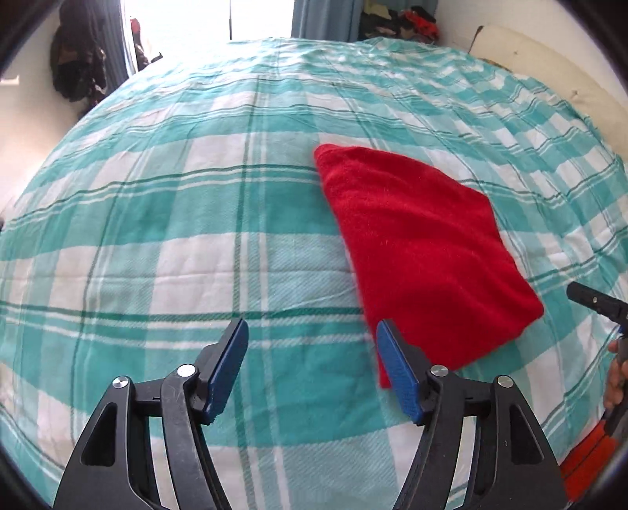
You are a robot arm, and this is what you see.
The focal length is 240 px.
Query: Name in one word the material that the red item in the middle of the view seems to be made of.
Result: fabric
Query: What's the straight distance from pixel 434,329 over to the folded red garment seen at 424,251 (inches)? Leave out the unit.
Result: 2.5
Query: Measure the straight-line distance from pixel 315,157 to the teal-and-white checked bedspread seen at 165,219. (Unit: inches) Leave out the unit.
Result: 7.1
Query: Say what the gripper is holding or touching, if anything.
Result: nothing
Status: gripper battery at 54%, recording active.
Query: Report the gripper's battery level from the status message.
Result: 54%
Query: The folded red garment seen at 424,251 and the teal-and-white checked bedspread seen at 165,219: which of them is farther from the lens?
Result: teal-and-white checked bedspread
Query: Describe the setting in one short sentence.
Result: A bed with a teal-and-white checked cover in a room with a bright window.
